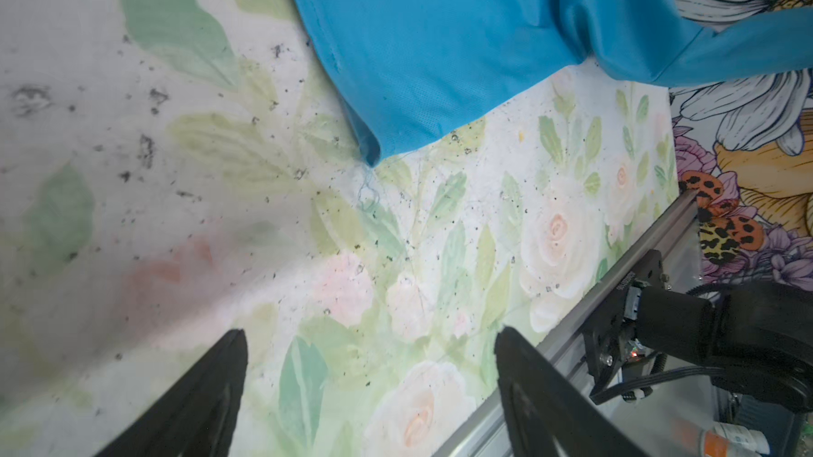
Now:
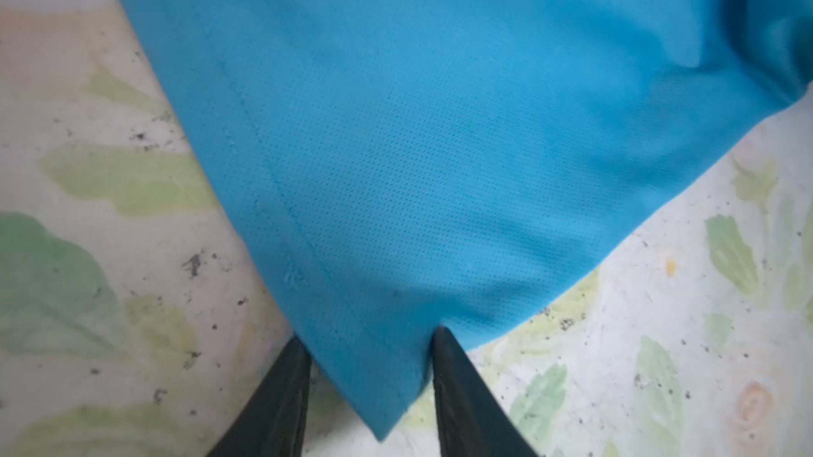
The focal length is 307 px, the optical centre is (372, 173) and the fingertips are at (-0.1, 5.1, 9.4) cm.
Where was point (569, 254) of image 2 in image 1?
[471, 103]
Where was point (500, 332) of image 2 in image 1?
[434, 138]
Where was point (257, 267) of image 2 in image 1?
[317, 59]
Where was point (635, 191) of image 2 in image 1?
[504, 79]
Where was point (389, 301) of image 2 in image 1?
[381, 101]
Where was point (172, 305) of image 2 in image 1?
[264, 70]
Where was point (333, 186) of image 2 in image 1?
[354, 28]
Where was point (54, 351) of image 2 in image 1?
[198, 75]
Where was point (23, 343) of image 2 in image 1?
[182, 65]
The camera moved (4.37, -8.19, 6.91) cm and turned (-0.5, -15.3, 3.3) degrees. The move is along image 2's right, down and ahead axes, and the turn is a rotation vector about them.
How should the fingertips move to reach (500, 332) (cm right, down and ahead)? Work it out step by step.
Same point in image 1: (434, 138)
Lens distortion: small
With the camera's turn undone = (434, 138) rotated by (0.5, 15.3, -3.3) degrees = (524, 125)
Shift in y = 125 − 332 = -207 px
Pixels from centre = 125 − 173 = -48 px
Depth = (focal length × move down − pixels from centre × move ahead) ÷ shift = (307 × (-8.19) − (-48) × 6.91) ÷ (-207) = (-2514.33 − (-331.68)) ÷ (-207) = -2182.65 ÷ (-207) = 10.5 cm
Right of the camera ≈ 4.4 cm
Down from the camera ≈ 5.1 cm
From the fingertips = (right, down, depth) − fingertips = (4.4, 5.1, 10.5) − (-0.1, 5.1, 9.4) = (4.5, 0.0, 1.1) cm
Between the fingers? maybe
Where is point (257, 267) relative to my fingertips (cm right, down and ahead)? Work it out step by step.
Same point in image 1: (317, 59)
Lens distortion: small, but non-square pixels can throw off triangulation
Estimated depth ≈ 9.3 cm
Right of the camera ≈ -3.5 cm
Down from the camera ≈ 2.6 cm
From the fingertips = (right, down, depth) − fingertips = (-3.5, 2.6, 9.3) − (-0.1, 5.1, 9.4) = (-3.4, -2.5, -0.1) cm
Between the fingers? no
